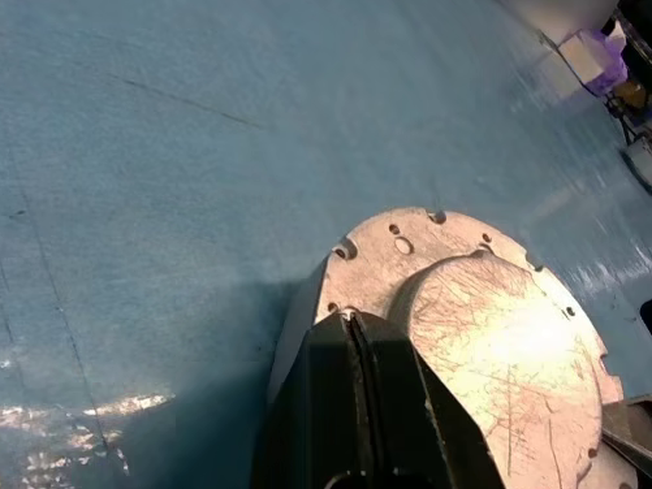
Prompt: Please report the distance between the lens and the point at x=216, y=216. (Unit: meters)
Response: 0.153

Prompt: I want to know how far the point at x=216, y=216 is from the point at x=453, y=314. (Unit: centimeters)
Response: 7.6

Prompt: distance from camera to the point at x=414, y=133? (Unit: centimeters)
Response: 28.4

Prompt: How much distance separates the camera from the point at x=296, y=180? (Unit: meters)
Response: 0.189

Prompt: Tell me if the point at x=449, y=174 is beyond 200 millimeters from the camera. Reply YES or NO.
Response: YES.

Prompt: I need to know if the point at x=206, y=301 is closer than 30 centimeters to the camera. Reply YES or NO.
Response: YES.

